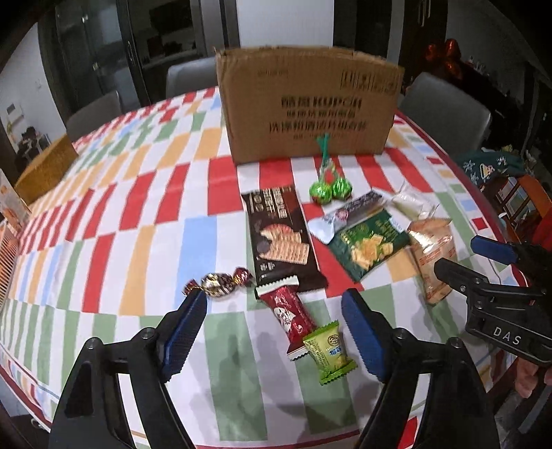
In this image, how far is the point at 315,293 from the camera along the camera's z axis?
0.177 m

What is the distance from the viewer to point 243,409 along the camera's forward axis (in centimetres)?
12.2

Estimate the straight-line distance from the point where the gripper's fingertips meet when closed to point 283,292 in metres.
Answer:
0.034

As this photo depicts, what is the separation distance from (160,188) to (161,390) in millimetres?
277

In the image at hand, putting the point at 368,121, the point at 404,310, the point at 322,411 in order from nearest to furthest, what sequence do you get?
the point at 322,411
the point at 404,310
the point at 368,121

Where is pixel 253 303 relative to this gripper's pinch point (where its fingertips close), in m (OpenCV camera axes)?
(-0.017, 0.024, 0.044)

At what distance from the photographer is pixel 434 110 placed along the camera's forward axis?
1.678 ft

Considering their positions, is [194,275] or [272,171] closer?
[194,275]

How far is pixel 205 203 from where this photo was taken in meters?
0.243

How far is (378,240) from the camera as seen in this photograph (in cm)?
19.2

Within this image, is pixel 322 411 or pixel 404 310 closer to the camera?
pixel 322 411

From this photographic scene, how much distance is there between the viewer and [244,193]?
0.233 metres

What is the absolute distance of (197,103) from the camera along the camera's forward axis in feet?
1.534

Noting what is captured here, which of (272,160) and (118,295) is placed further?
(272,160)

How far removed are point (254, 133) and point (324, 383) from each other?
27.0 cm

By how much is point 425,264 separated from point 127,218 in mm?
353

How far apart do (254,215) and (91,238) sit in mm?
244

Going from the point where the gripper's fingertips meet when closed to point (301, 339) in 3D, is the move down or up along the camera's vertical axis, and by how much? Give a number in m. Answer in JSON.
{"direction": "down", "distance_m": 0.041}

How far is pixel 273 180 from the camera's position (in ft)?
0.850

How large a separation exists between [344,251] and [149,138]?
44.2 cm

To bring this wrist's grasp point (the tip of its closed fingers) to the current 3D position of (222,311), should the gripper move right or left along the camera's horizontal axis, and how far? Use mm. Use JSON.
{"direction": "left", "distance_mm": 44}

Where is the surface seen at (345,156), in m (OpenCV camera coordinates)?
(0.107, -0.117, 0.288)

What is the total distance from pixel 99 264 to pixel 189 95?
587 mm

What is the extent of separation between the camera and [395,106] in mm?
213

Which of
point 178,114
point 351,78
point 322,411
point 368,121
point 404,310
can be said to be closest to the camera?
point 322,411

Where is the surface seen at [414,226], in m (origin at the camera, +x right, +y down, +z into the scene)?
(0.136, -0.008, 0.173)

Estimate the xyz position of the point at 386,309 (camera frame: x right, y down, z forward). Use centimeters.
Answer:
(10.2, 6.7, 16.3)
